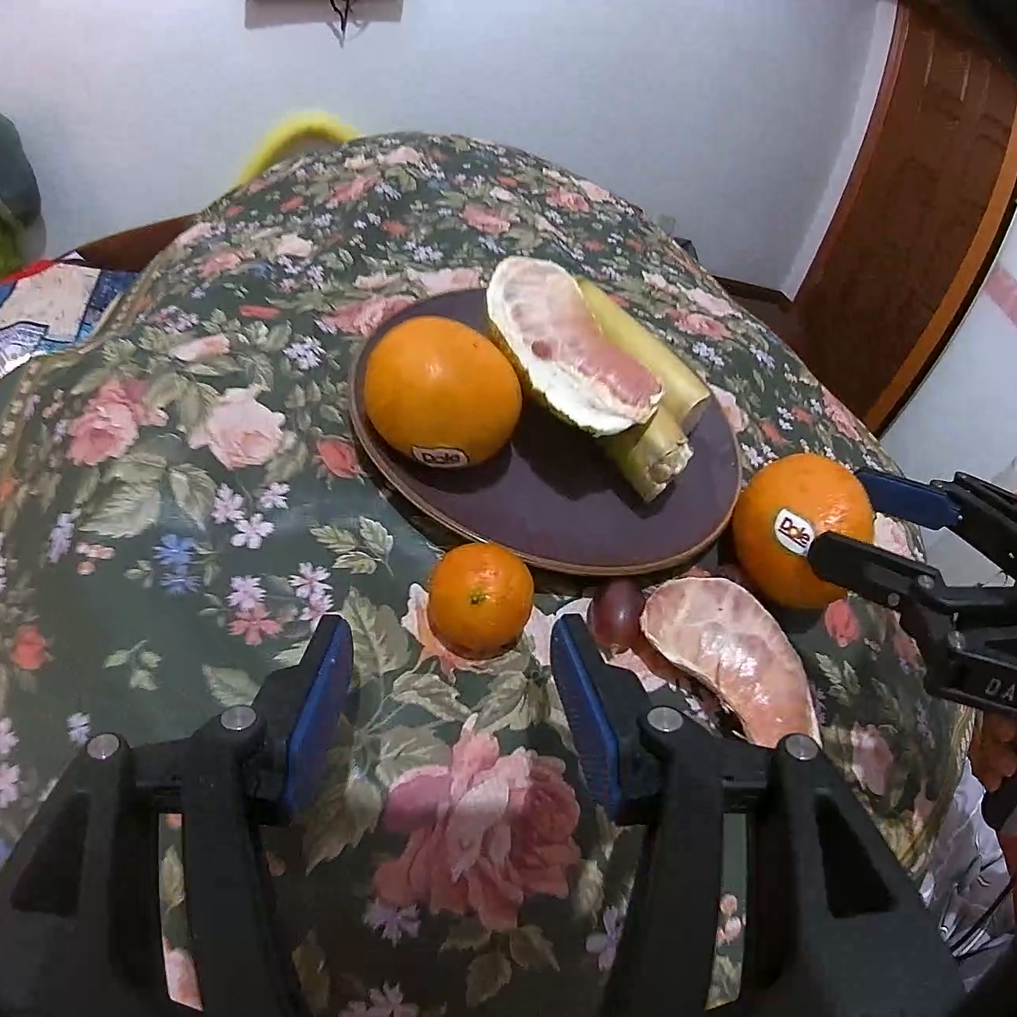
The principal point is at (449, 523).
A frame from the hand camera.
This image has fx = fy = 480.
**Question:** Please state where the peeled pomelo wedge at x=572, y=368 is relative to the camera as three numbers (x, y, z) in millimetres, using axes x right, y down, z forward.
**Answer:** 47, -54, 182

